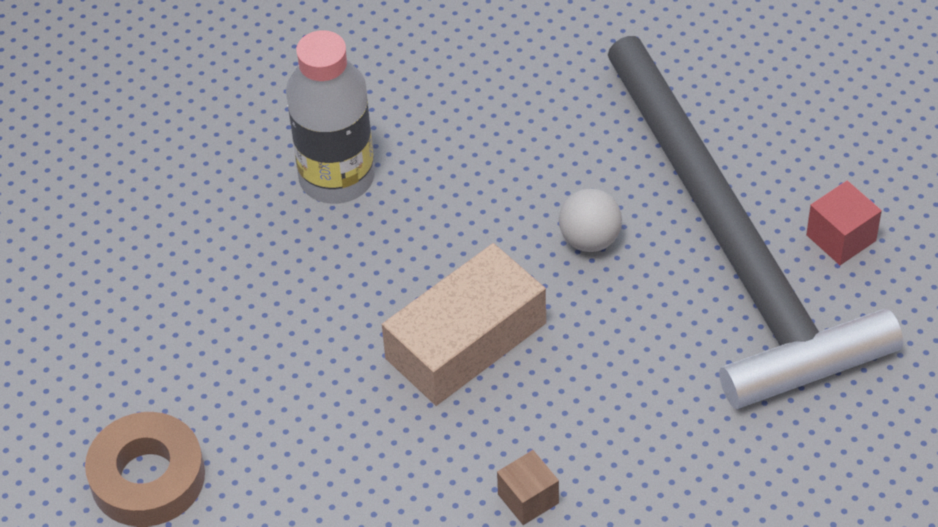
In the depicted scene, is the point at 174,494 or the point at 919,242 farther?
the point at 919,242

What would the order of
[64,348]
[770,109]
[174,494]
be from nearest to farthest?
[174,494] → [64,348] → [770,109]

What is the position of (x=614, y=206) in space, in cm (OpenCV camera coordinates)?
(9.1, -3.6, 144.1)

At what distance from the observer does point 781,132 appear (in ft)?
4.971

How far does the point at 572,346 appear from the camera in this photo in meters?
1.417

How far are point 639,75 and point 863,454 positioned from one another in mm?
307

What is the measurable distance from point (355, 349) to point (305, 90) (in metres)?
0.163

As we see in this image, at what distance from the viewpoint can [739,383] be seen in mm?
1367

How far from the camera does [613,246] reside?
146.3 cm

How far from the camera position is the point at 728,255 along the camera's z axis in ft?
4.715

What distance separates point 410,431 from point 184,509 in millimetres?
142

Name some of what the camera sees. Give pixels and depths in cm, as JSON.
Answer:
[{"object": "bottle", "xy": [330, 121], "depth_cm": 142.5}, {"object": "cube", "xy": [527, 487], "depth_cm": 132.7}]

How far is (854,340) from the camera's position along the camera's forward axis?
1.383 meters

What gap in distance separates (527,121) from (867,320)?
0.905 ft

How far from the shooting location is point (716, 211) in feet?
4.750

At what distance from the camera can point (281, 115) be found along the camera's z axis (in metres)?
1.538

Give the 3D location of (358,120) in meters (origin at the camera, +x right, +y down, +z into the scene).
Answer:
(-0.069, -0.090, 1.439)

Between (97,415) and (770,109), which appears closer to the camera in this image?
(97,415)
